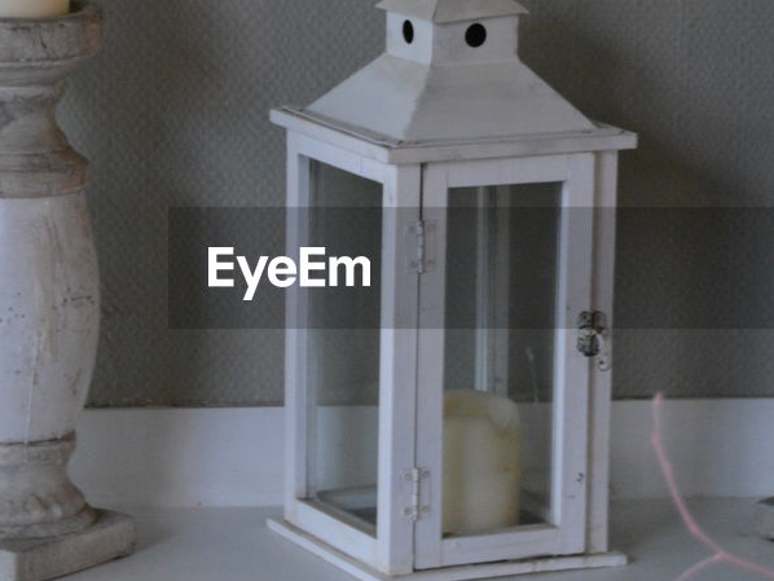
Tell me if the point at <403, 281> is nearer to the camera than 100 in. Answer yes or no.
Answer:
yes
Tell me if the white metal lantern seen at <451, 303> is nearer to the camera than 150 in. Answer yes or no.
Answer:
yes
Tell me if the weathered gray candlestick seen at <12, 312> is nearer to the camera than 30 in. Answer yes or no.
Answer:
no
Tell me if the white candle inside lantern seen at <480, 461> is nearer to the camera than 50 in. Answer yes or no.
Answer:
no
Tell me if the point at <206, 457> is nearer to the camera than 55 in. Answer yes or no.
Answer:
no
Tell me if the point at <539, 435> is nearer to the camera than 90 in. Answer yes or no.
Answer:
yes
